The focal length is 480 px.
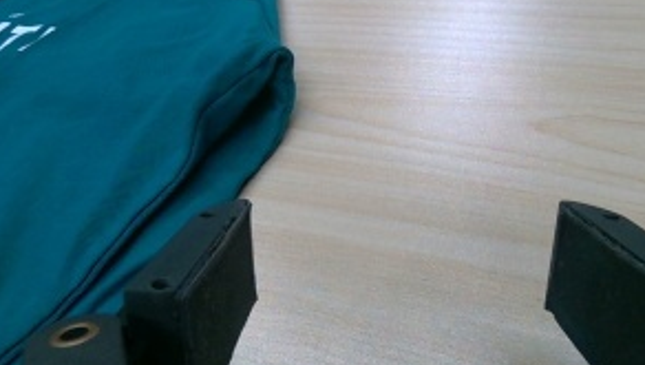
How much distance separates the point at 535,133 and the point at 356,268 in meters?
0.080

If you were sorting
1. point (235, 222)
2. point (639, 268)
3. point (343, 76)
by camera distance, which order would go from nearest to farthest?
point (639, 268)
point (235, 222)
point (343, 76)

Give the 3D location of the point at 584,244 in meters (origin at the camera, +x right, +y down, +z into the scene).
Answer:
(0.046, 0.011, 0.081)

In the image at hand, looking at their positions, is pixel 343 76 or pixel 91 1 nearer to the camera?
pixel 343 76

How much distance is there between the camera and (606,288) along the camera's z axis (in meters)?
0.074

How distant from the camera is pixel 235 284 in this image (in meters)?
0.087

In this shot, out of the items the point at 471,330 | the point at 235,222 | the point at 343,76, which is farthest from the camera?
the point at 343,76

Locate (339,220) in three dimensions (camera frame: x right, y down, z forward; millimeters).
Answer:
(5, 12, 151)

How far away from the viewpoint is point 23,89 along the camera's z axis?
0.226m

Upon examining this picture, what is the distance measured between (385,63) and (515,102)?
0.191 feet

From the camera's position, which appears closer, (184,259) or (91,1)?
(184,259)

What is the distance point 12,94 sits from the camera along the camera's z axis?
225 millimetres

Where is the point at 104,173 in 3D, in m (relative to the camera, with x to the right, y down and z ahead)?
(-0.077, -0.003, 0.176)

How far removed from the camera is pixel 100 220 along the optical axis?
0.161 meters

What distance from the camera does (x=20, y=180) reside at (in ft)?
0.602

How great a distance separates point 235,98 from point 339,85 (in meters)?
0.047

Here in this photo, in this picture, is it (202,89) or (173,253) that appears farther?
(202,89)

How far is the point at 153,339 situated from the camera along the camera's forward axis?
66mm

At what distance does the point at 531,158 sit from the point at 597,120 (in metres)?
0.031

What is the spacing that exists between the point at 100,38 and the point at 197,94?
108 mm

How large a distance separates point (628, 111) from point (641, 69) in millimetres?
27

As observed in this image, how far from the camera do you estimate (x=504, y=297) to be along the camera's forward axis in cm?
12.3

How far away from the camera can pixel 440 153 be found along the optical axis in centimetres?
16.4
